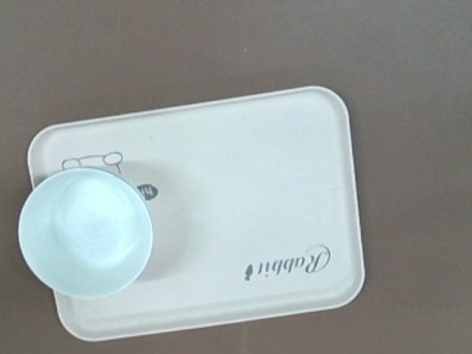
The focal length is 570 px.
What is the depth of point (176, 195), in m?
0.55
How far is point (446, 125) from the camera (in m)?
0.54
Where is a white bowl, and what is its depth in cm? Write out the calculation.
Location: (84, 224)
Edge pixels: (18, 233), (152, 233)
Apparent size = 152 - 18 = 134 px
Real size ~ 11.9 cm
Distance from the camera = focal length * real size / apparent size = 570 * 11.9 / 134 = 50.6 cm
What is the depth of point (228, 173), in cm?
54.3
